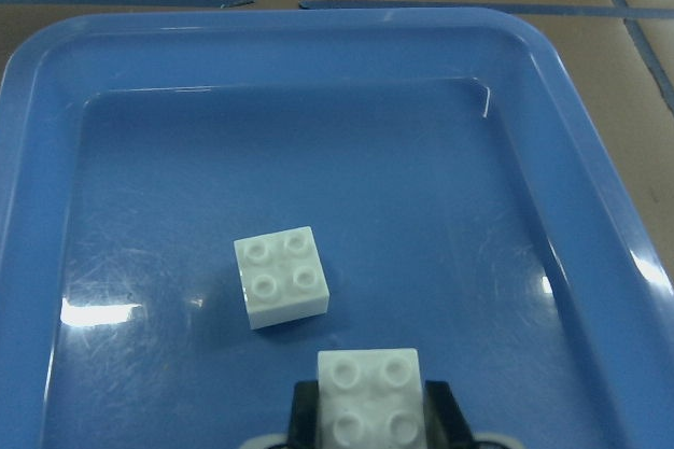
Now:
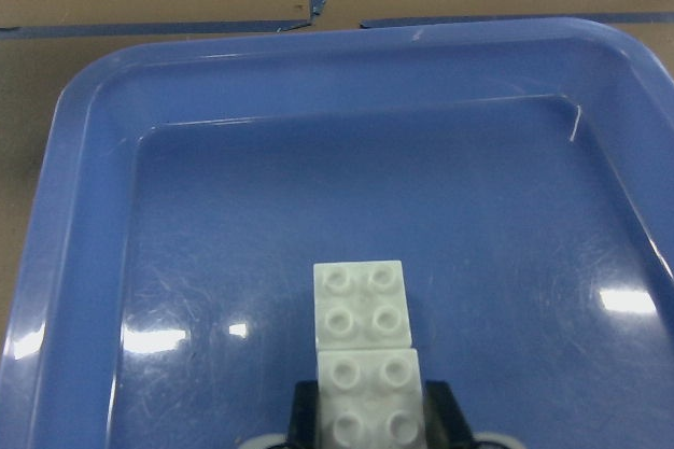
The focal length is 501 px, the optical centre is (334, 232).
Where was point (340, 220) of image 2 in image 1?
[270, 184]
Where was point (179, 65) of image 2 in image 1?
[123, 36]
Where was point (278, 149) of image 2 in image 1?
[216, 118]
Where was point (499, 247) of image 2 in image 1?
[407, 211]
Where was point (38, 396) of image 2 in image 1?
out of view
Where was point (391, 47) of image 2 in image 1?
[321, 29]
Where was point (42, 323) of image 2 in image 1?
out of view
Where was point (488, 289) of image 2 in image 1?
[395, 247]
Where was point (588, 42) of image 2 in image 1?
[498, 32]
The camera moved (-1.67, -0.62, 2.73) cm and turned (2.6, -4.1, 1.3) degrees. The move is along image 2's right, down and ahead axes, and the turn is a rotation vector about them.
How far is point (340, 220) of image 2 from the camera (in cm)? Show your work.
Match in image 1: (270, 184)
Lens distortion: small
Corrected for the turn = (270, 184) rotated by (-2.6, 4.1, -1.3) degrees = (306, 208)
Shift in x = 306 - 340 = -34 px
Pixels from centre = 306 - 334 = -28 px
Depth = (focal length * move right - pixels from centre * move ahead) / shift = (501 * (-1.67) - (-28) * 2.73) / (-34) = (-836.67 - (-76.44)) / (-34) = -760.23 / (-34) = 22.4 cm
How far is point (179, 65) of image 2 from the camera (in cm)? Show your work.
Match in image 1: (123, 36)
Lens distortion: small
Corrected for the turn = (123, 36) rotated by (-2.6, 4.1, -1.3) degrees = (163, 71)
Shift in x = 163 - 179 = -16 px
Pixels from centre = 163 - 334 = -171 px
Depth = (focal length * move right - pixels from centre * move ahead) / shift = (501 * (-1.67) - (-171) * 2.73) / (-16) = (-836.67 - (-466.83)) / (-16) = -369.84 / (-16) = 23.1 cm
